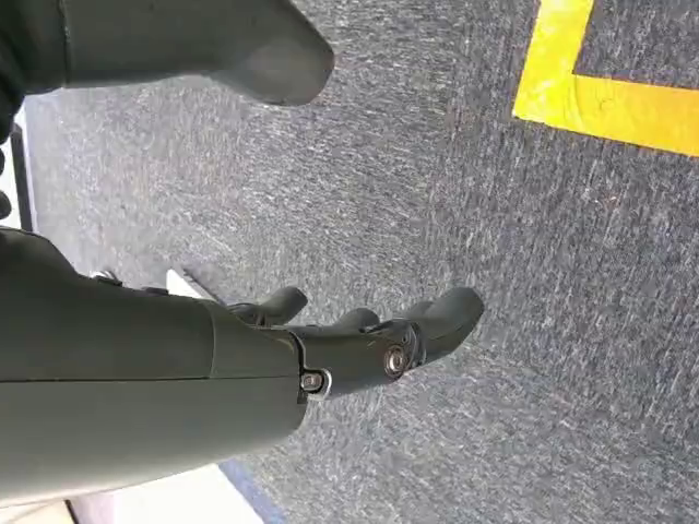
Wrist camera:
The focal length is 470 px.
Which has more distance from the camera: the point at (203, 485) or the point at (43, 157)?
the point at (43, 157)
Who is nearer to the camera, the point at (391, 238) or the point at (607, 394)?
the point at (607, 394)
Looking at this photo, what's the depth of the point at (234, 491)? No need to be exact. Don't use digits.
one hundred sixty-nine centimetres
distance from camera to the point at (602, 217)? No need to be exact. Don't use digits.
sixty-four centimetres
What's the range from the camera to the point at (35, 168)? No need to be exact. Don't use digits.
two hundred seventy-six centimetres
